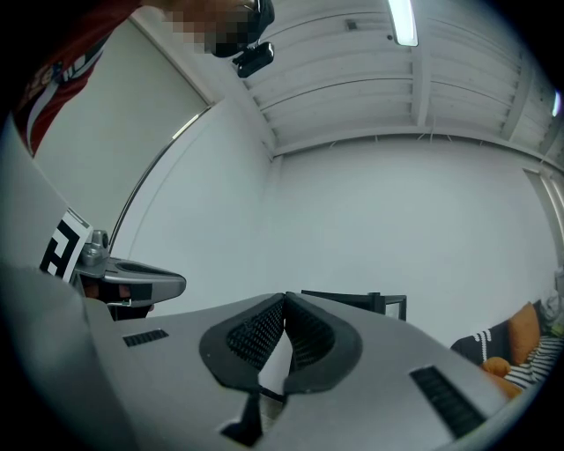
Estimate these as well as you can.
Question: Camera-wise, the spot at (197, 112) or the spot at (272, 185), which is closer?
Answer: spot at (197, 112)

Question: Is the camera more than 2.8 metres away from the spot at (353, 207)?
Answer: no

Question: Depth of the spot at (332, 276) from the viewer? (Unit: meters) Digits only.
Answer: 1.1

